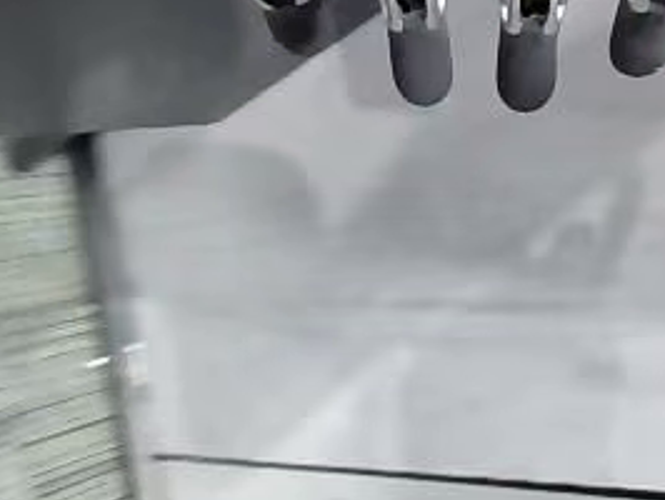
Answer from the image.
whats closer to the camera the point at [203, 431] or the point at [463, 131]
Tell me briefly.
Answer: The point at [463, 131], I think.
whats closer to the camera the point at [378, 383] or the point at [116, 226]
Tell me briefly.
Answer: The point at [378, 383], I think.
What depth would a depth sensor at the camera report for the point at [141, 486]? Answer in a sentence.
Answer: The depth is 0.674 metres.
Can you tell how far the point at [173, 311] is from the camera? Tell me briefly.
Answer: 0.598 metres from the camera.
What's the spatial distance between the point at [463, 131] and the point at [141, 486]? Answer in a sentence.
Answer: My estimate is 0.455 metres.
